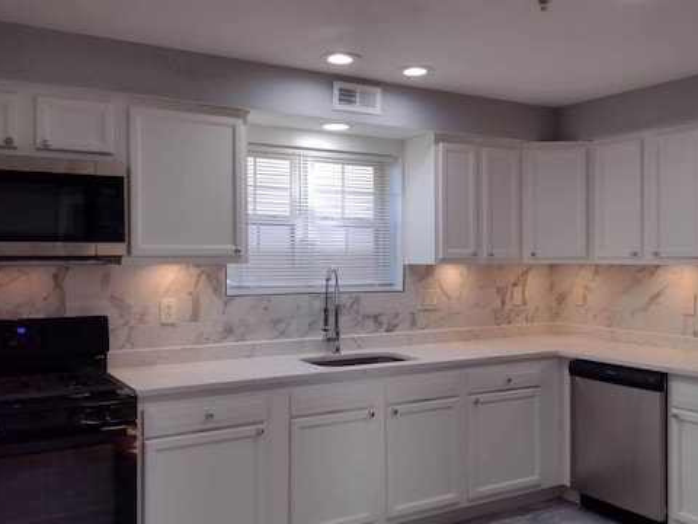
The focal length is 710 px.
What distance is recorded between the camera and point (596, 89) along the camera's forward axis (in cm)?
394

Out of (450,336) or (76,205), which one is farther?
(450,336)

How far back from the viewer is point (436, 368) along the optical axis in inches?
139

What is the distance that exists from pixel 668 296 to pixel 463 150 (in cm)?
145

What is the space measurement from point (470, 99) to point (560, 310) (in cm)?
157

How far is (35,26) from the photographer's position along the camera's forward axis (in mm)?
2887

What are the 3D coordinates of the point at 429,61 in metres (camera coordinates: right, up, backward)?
(0.38, 0.94, -3.35)

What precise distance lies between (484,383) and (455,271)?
0.91m

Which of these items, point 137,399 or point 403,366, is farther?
point 403,366

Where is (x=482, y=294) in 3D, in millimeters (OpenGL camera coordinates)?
(835, -205, -4442)

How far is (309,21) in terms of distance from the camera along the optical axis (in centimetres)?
280

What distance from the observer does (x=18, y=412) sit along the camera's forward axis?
2476mm

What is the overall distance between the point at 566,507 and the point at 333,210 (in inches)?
81.8

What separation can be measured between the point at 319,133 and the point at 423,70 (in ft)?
2.35

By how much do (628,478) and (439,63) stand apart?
2.25 m

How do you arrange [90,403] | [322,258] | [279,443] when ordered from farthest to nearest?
[322,258] > [279,443] > [90,403]

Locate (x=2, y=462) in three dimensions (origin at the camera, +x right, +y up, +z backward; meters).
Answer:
(-1.18, -0.68, -2.46)

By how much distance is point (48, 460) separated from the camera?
8.34 ft

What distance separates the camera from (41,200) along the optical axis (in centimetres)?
277

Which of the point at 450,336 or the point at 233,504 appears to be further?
the point at 450,336

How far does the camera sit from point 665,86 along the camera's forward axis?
377 cm

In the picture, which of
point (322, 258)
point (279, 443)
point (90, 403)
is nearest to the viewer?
point (90, 403)

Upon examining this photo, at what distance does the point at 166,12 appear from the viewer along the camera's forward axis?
8.91ft
